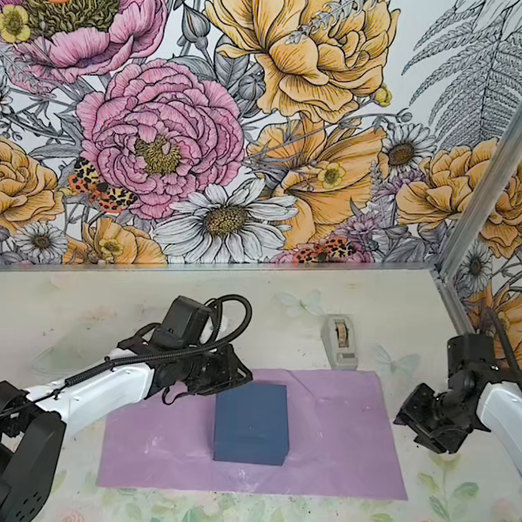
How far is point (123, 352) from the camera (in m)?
0.659
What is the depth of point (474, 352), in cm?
71.8
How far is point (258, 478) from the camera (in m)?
0.901
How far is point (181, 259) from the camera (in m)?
1.272
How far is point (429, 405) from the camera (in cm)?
77.8
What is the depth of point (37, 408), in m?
0.516
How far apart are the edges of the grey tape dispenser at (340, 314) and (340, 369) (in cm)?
11.9
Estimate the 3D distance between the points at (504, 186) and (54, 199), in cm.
98.6
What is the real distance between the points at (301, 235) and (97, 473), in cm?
71.4
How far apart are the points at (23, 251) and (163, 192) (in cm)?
40.2
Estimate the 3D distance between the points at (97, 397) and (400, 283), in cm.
93.6
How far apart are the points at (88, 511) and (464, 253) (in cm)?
104.3
